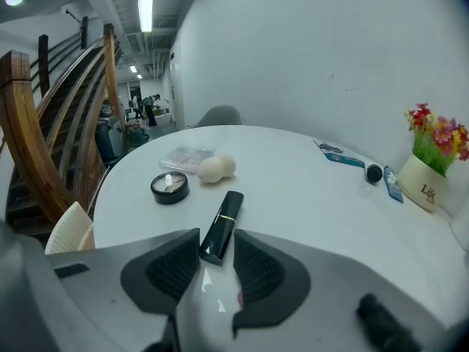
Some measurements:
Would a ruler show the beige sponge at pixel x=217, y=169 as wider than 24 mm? Yes.
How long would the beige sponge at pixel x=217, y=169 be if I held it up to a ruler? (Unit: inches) 2 in.
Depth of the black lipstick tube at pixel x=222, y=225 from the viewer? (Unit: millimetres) 114 mm.
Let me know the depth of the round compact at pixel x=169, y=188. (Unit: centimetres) 16 cm.
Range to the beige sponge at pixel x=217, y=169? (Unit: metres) 0.18 m.
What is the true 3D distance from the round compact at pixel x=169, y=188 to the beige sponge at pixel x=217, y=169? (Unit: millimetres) 67 mm.
